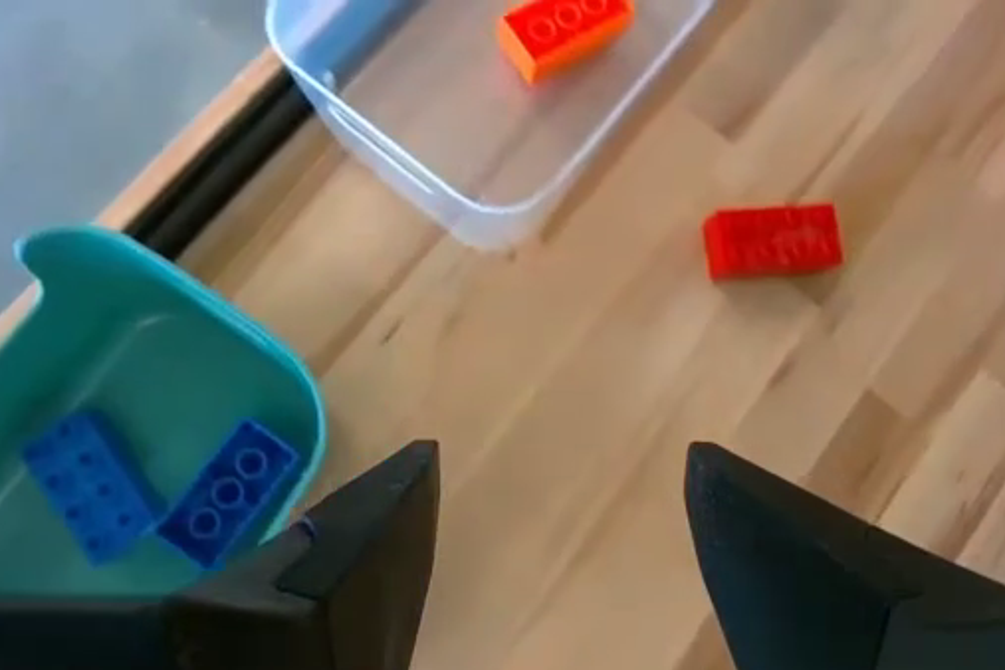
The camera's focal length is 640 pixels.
In a pixel editor, which arrow, left or right, would you hold to drag a marker placed on the orange two-by-four studded brick at <554, 30> over to the blue block at <240, 478>?
left
After turning the image 90 degrees counterclockwise, is the red block at <764, 240> above or below the blue block at <240, 478>?
above
Mirror the photo across its vertical centre line. From the orange two-by-four studded brick at <554, 30>, which way is the red block at <764, 240> now, left or right?
left
Suppose the wrist-camera picture is spun 180 degrees. Of the red block at <764, 240> or the orange two-by-four studded brick at <554, 30>, which ends up closer to the image's bottom?
the orange two-by-four studded brick
